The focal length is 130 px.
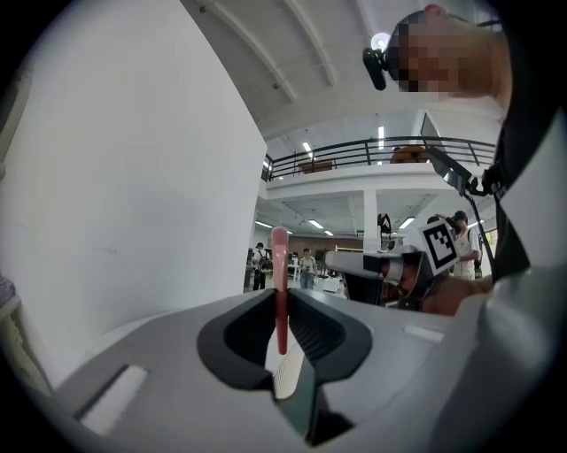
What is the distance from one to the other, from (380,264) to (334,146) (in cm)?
356.0

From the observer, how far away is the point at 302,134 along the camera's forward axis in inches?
204.01

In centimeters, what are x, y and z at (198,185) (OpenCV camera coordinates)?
(-43.9, -21.4, 61.3)

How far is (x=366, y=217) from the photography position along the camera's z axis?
2073 mm

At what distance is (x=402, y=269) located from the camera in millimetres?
132

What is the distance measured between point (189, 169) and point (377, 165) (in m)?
2.75

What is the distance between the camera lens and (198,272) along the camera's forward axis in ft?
2.02

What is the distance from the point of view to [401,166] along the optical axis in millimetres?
1777

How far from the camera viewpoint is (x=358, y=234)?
5754mm

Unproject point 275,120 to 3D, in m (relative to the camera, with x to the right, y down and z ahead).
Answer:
(-0.236, -3.748, 4.020)

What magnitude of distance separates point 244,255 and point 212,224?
32.7 centimetres

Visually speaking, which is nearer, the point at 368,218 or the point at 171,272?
the point at 171,272

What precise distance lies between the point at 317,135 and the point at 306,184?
4053mm

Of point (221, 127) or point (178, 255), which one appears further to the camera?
point (221, 127)

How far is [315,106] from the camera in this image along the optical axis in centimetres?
331.3

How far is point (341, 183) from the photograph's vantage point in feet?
7.77

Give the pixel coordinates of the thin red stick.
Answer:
(281, 266)
